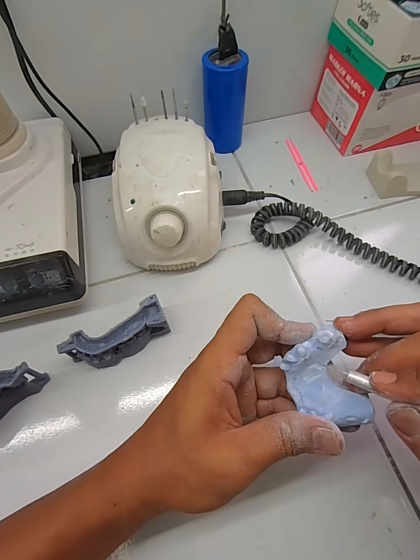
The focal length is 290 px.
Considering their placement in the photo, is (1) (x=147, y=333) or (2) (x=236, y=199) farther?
(2) (x=236, y=199)

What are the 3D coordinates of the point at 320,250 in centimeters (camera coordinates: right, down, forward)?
(11.8, -3.1, 31.3)

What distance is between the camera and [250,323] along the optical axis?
0.181 meters

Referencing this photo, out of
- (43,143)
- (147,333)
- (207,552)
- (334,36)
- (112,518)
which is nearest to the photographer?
(112,518)

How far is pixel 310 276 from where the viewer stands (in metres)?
0.299

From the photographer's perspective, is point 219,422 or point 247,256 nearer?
point 219,422

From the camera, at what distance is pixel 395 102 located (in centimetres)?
32.3

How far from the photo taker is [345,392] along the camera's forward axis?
184 millimetres

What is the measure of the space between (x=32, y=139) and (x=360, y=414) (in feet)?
1.161

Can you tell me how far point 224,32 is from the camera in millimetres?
286

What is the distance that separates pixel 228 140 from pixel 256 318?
27.7 cm

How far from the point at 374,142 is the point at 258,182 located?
15.4cm

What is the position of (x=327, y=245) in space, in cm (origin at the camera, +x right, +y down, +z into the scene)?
(12.8, -3.7, 31.7)

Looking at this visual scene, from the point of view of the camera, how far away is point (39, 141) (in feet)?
0.940

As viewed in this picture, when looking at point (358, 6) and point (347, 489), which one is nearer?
point (347, 489)

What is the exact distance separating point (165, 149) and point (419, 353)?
0.249m

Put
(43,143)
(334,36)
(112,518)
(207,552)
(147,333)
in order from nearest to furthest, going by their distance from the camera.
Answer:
(112,518) → (207,552) → (147,333) → (43,143) → (334,36)

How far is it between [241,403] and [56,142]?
30.4cm

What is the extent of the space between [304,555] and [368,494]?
0.062 meters

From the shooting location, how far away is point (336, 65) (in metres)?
0.342

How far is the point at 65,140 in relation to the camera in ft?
1.017

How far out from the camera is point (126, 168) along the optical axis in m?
0.266

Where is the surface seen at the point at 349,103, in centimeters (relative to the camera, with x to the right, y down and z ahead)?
(16.1, -20.4, 33.7)
